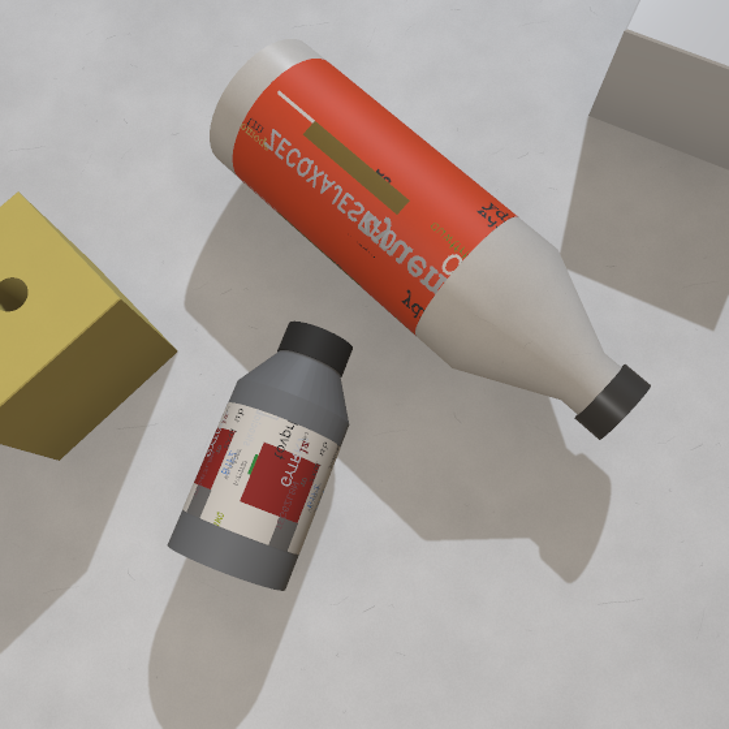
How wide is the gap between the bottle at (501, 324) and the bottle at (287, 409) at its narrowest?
2.2 centimeters
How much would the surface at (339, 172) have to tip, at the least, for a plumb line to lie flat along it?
70 degrees
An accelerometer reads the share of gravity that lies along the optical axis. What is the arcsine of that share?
75 degrees
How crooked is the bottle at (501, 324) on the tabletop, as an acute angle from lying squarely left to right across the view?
44 degrees
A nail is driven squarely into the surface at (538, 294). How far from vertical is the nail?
26 degrees
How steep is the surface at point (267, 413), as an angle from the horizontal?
7 degrees
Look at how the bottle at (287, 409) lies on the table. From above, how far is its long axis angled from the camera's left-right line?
69 degrees
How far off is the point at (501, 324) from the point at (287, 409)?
8.9 centimeters
